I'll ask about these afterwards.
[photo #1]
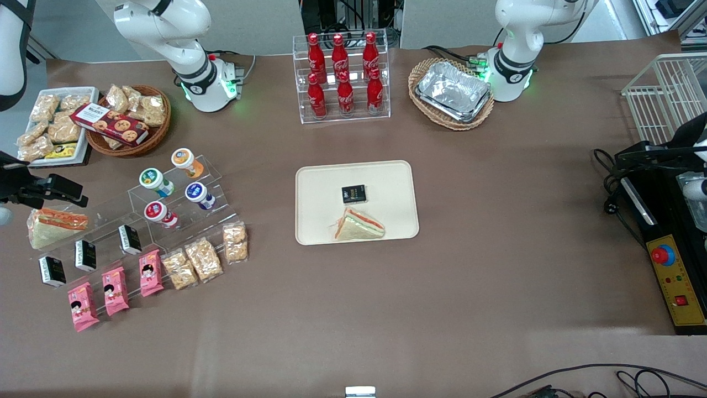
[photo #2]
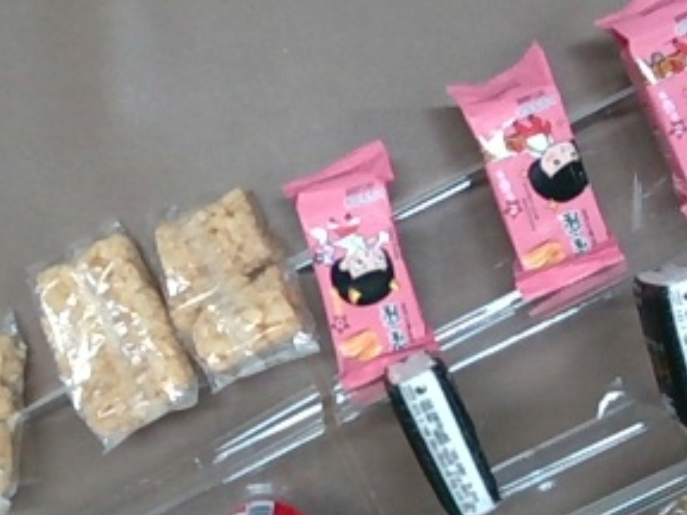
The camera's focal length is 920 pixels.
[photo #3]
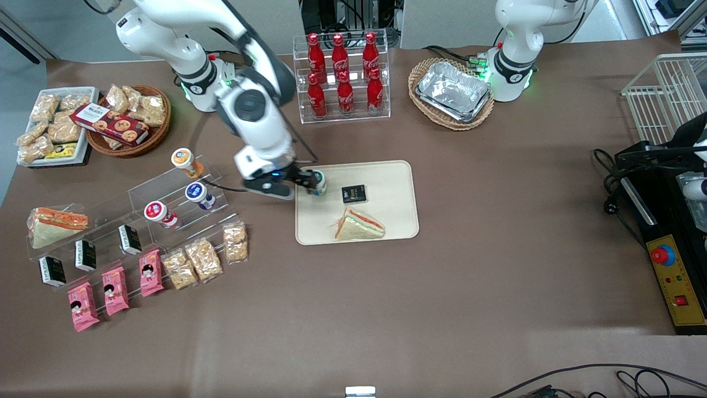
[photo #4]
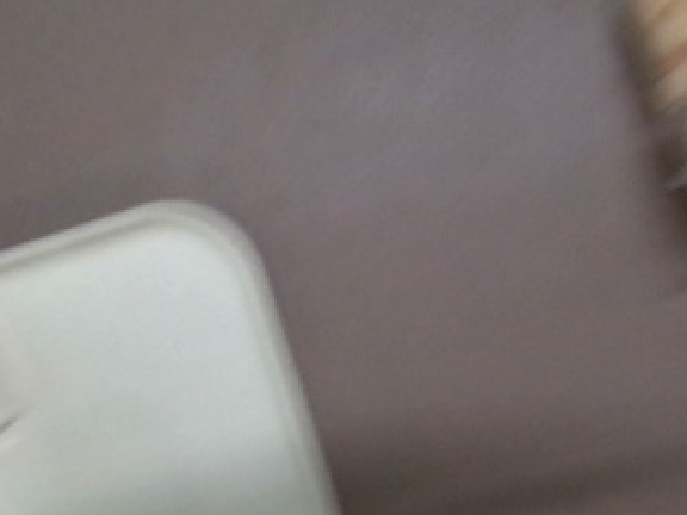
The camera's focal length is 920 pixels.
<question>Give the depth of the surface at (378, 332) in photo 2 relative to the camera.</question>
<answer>~494 mm</answer>
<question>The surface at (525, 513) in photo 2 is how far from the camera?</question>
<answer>~561 mm</answer>
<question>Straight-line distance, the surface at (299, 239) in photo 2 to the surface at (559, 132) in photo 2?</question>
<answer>~160 mm</answer>
